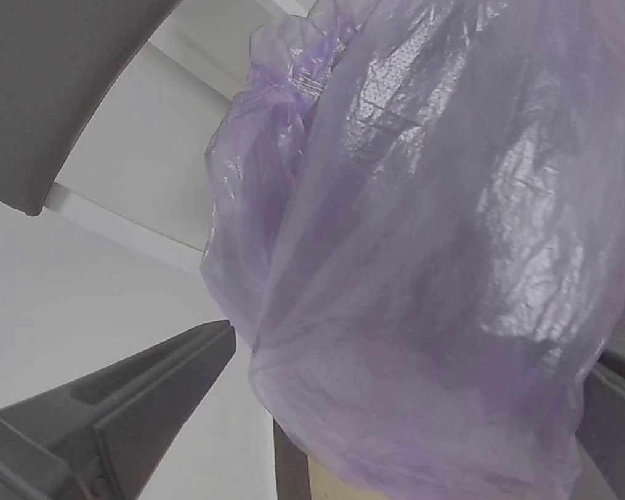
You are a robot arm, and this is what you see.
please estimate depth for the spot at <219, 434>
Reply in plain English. I'd say 61.0 cm.
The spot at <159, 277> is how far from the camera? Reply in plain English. Depth: 63.4 cm.
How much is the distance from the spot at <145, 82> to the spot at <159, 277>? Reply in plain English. About 40.4 cm, straight-line.
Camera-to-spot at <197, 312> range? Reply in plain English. About 67.5 cm.
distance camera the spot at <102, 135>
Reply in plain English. 59.3 cm from the camera.
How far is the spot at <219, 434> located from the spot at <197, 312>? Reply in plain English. Around 24.4 cm, point to point.
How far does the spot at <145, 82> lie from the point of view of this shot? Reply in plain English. Looks like 59.8 cm.
